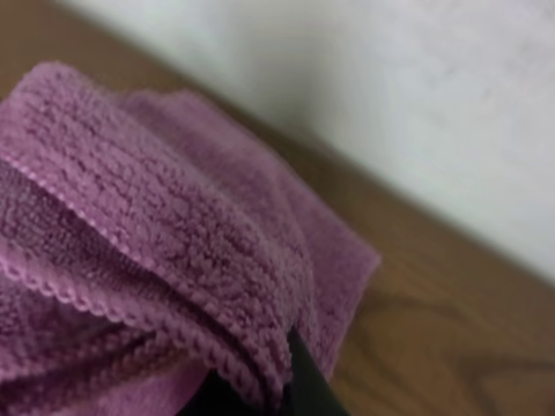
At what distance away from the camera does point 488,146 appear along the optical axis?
274 millimetres

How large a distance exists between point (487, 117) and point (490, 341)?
182 mm

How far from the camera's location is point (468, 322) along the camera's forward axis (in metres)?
0.31

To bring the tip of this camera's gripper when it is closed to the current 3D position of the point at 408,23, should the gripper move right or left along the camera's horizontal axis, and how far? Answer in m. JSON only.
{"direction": "right", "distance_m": 0.080}

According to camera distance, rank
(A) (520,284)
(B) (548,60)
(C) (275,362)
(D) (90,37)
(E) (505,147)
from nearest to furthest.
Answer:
(C) (275,362) → (B) (548,60) → (D) (90,37) → (E) (505,147) → (A) (520,284)

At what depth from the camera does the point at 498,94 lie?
238 mm

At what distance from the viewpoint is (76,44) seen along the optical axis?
243 millimetres

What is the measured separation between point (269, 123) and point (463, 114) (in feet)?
0.44

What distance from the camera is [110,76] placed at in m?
0.25

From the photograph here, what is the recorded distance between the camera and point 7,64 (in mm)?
223

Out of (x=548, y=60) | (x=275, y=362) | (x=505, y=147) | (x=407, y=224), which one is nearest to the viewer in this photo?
(x=275, y=362)

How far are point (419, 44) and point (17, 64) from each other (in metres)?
0.25

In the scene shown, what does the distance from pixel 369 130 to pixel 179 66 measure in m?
0.15

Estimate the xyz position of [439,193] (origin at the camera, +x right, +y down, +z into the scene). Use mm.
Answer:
(137, -12, 324)

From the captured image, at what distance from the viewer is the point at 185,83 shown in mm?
268

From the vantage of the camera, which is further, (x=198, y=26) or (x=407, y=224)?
(x=407, y=224)

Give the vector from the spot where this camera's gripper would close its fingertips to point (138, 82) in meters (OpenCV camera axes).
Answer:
(-0.091, -0.120, 0.158)

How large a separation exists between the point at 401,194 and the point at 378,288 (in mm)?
83

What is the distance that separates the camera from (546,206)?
30.7 centimetres

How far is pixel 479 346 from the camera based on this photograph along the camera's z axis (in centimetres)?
30.5

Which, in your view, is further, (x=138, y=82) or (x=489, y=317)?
(x=489, y=317)

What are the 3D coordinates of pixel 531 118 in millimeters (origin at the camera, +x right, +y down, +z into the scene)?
(162, -57, 245)

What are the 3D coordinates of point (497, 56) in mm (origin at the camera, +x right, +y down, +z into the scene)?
(126, -87, 219)

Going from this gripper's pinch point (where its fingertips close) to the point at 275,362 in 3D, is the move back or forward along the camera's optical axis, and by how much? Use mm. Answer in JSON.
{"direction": "back", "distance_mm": 23}

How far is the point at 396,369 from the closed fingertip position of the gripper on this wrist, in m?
0.21

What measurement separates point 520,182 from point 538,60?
108mm

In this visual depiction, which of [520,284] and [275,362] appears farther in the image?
[520,284]
